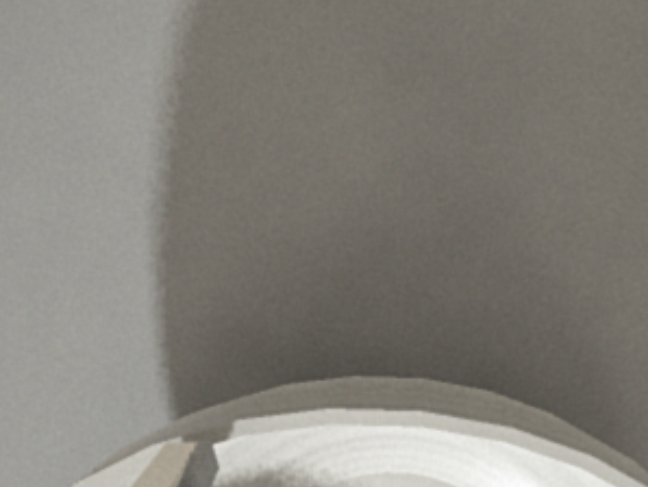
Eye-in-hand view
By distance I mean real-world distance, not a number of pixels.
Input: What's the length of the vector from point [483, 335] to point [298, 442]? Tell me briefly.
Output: Just about 5.5 cm.
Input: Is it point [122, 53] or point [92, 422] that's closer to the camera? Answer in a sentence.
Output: That's point [122, 53].
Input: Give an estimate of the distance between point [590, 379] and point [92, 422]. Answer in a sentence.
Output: My estimate is 13.4 cm.
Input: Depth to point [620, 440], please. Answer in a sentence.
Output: It's roughly 16.0 cm from the lens.
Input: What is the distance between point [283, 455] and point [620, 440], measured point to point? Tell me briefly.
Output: 9.2 cm or so.
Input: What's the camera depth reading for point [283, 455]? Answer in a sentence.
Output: It's 16.9 cm away.
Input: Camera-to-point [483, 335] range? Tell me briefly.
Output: 16.0 cm, roughly.
